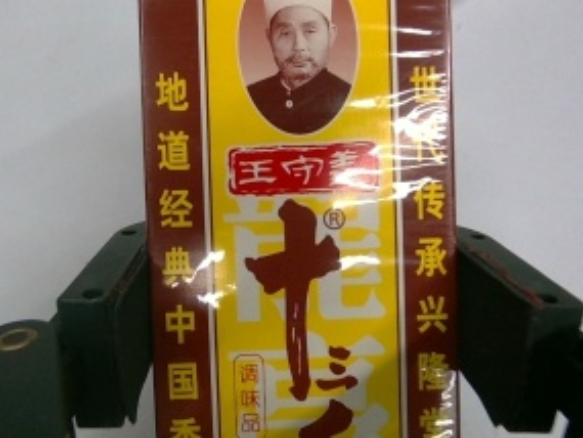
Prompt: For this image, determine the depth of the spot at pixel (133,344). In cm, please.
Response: 7 cm.

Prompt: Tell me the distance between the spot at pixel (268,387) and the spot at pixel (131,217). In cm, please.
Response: 9 cm.

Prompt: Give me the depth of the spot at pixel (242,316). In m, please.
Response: 0.08 m.

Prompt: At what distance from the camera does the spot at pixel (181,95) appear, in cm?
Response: 8 cm.

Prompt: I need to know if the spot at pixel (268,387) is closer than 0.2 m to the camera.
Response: Yes.

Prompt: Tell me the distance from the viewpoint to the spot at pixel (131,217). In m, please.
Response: 0.14 m.

